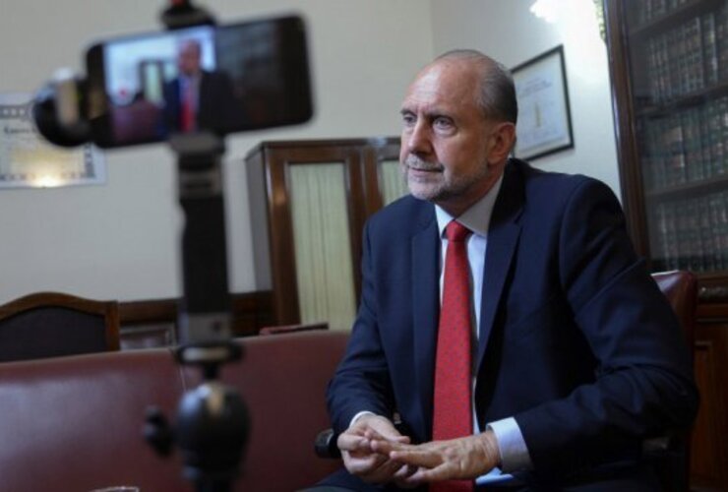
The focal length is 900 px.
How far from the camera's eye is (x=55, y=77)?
594 millimetres

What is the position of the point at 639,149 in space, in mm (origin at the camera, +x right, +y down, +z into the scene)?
(893, -313, 2924)

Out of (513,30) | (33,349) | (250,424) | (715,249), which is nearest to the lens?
(250,424)

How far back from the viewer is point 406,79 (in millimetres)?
5555

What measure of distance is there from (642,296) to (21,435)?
1.21m

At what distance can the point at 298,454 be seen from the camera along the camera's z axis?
195cm

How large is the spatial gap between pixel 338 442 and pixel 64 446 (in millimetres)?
601

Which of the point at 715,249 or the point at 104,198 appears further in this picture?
the point at 104,198

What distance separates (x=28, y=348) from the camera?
11.9 feet

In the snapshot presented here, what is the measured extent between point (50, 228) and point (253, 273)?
3.70 ft

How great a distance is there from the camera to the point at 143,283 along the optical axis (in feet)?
16.2

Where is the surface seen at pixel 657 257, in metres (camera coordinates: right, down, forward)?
(0.95, 0.04, 2.91)

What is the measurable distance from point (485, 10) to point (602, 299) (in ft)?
11.9

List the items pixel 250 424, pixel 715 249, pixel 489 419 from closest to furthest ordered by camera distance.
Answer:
pixel 250 424 → pixel 489 419 → pixel 715 249

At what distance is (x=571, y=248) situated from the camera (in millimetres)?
1557

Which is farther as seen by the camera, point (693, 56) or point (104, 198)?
point (104, 198)

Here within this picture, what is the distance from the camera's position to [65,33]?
490 cm

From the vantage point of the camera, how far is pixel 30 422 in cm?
180

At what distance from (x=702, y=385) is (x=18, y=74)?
3788 millimetres

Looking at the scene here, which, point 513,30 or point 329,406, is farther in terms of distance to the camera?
point 513,30

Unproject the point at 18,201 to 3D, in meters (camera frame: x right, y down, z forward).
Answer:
(-1.83, -0.24, 4.79)

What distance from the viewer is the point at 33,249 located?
4777mm

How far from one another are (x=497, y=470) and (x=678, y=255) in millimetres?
1541
